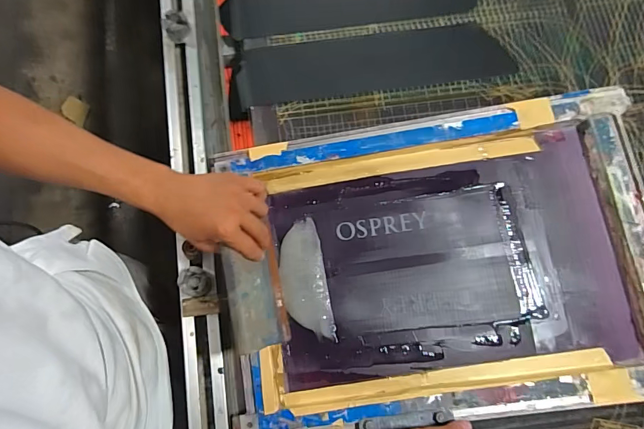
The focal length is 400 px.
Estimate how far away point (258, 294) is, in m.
0.48
